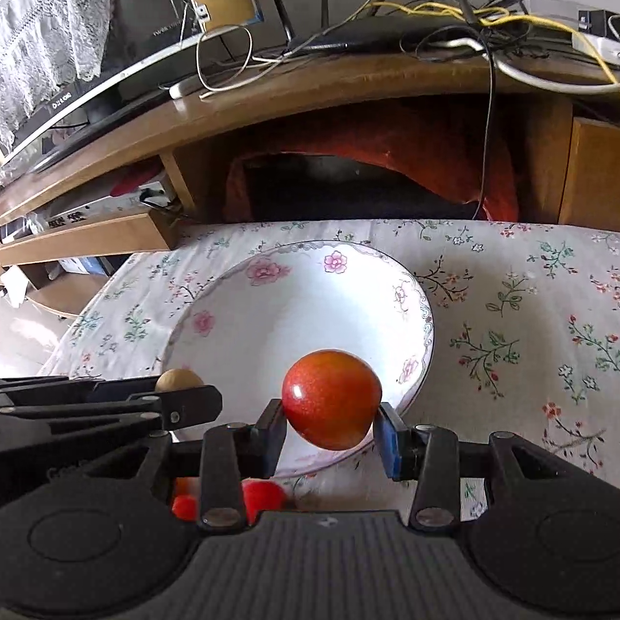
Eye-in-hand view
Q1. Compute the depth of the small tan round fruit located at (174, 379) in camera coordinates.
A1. Measured from the camera, the small tan round fruit located at (174, 379) is 181 mm away.

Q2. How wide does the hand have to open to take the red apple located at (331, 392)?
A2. Measured across, the red apple located at (331, 392) comes to 36 mm.

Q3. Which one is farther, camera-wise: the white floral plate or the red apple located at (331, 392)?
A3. Looking at the white floral plate and the red apple located at (331, 392), the one further back is the white floral plate.

